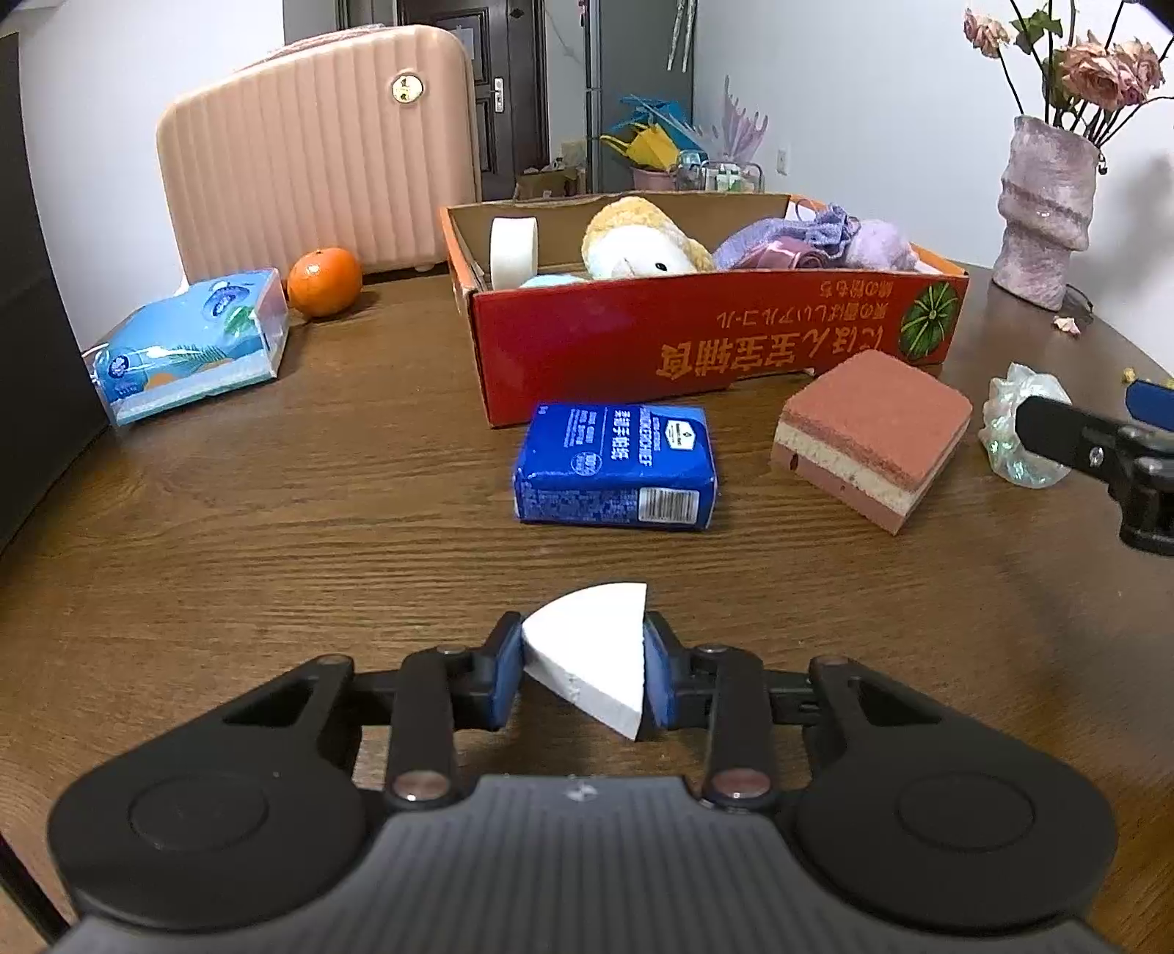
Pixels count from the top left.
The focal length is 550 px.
With the camera at the origin and axes x right, y down, z forward, what are the coordinates of the blue tissue pack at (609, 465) in m?

(0.009, -0.009, 0.200)

